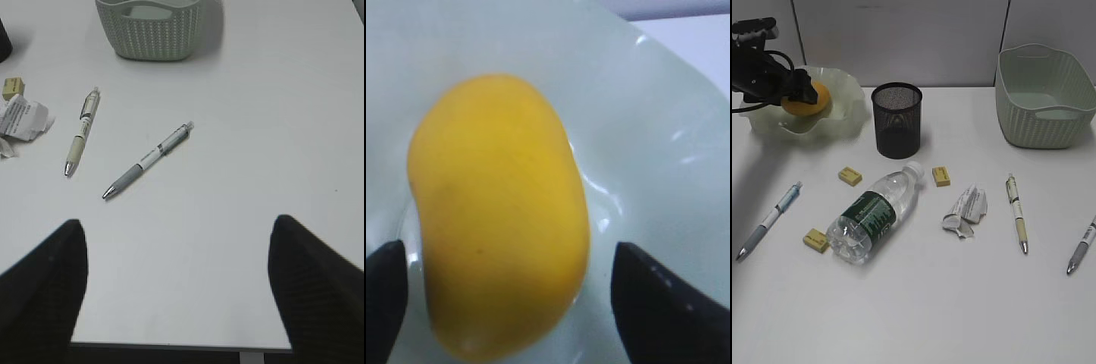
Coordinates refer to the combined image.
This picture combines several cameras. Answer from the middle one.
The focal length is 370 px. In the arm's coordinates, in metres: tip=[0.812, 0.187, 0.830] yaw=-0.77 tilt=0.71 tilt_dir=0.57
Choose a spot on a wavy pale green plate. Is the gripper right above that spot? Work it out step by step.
Wavy pale green plate: at (652, 113)
Where the gripper would land: (509, 278)
Error right in the image ~ 0.071 m
Error up in the image ~ 0.075 m
Image right, in the arm's axes = (cos(yaw), sin(yaw)) = (cos(-0.77), sin(-0.77)) = (0.718, -0.696)
Image up, in the arm's axes = (-sin(yaw), cos(yaw)) = (0.696, 0.718)
Move = error right * image right + error up * image up = 0.071 * (0.718, -0.696) + 0.075 * (0.696, 0.718) = (0.103, 0.004) m
New position = tip + move = (0.812, 0.187) + (0.103, 0.004) = (0.915, 0.191) m
Distance to move = sqrt(0.103**2 + 0.004**2) = 0.103 m
Lined up (within 0.02 m)? 0.103 >= 0.02, so no
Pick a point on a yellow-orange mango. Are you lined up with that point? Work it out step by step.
Yellow-orange mango: at (501, 212)
Where the gripper would land: (509, 278)
Error right in the image ~ -0.005 m
Error up in the image ~ 0.019 m
Image right, in the arm's axes = (cos(yaw), sin(yaw)) = (cos(-0.77), sin(-0.77)) = (0.718, -0.696)
Image up, in the arm's axes = (-sin(yaw), cos(yaw)) = (0.696, 0.718)
Move = error right * image right + error up * image up = -0.005 * (0.718, -0.696) + 0.019 * (0.696, 0.718) = (0.010, 0.017) m
New position = tip + move = (0.812, 0.187) + (0.010, 0.017) = (0.822, 0.204) m
Distance to move = sqrt(0.010**2 + 0.017**2) = 0.01972 m
Lined up (within 0.02 m)? 0.01972 < 0.02, so yes
